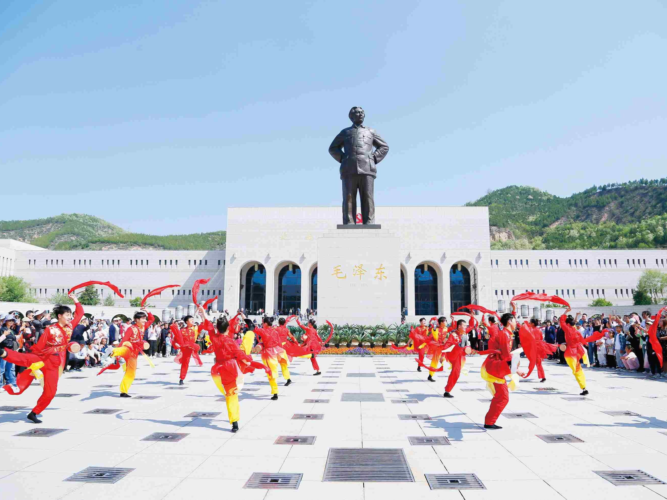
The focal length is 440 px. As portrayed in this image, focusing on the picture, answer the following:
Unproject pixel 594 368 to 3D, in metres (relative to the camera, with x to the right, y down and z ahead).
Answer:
(8.32, 3.79, 13.77)

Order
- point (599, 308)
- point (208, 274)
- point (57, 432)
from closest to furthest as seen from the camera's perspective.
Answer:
point (57, 432)
point (599, 308)
point (208, 274)

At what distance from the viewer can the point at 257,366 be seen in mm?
6347

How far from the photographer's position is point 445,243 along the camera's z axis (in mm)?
54043

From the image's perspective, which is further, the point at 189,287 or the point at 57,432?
the point at 189,287

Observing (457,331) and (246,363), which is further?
(457,331)

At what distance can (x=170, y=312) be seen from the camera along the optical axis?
40169mm

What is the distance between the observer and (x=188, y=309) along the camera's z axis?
3015 cm

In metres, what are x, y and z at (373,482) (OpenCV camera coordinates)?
(0.36, 2.05, 3.88)

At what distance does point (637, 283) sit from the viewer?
57375mm

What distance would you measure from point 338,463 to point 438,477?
3.27 feet

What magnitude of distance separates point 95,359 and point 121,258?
54403 mm

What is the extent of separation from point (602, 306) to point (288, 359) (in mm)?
52275

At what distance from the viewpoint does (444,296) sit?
53641 mm

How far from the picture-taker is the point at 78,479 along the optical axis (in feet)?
12.9

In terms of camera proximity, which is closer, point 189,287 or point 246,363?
point 246,363

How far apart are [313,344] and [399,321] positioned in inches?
326

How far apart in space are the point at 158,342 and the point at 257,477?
662 inches

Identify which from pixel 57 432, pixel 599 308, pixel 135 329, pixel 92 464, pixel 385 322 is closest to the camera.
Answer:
pixel 92 464

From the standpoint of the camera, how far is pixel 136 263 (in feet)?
207

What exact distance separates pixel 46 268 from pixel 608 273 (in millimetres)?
77834

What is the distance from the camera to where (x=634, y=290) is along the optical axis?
57.1 meters

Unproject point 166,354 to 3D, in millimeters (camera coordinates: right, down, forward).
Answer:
(-7326, 4597, 19632)
